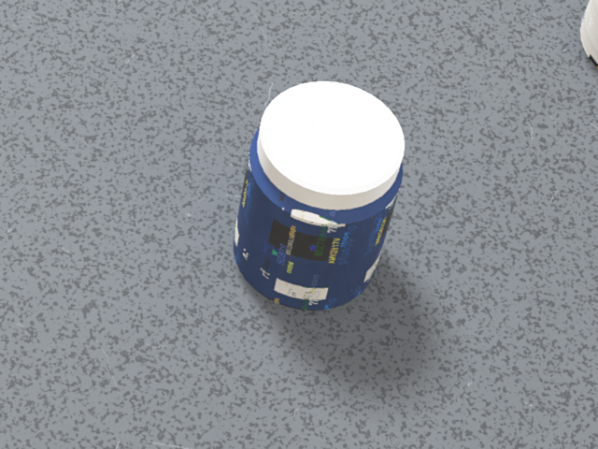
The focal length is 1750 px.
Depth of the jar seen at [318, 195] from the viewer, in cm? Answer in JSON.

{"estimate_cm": 76.4}

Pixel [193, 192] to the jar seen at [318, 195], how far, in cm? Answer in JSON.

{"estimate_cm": 12.1}

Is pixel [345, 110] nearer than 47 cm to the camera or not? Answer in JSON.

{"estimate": false}

